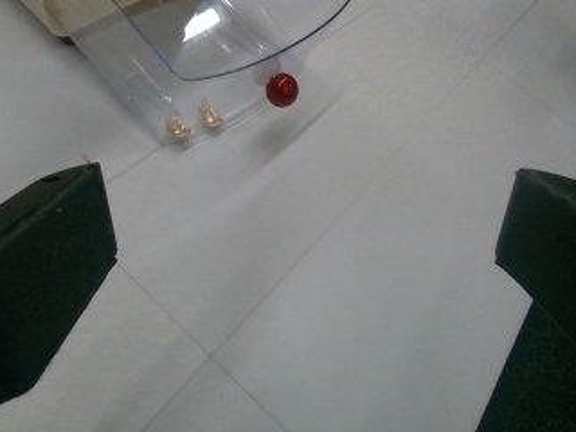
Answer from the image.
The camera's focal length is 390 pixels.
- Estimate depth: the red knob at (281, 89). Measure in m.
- ~0.198 meters.
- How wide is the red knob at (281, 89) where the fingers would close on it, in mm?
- ~17 millimeters.
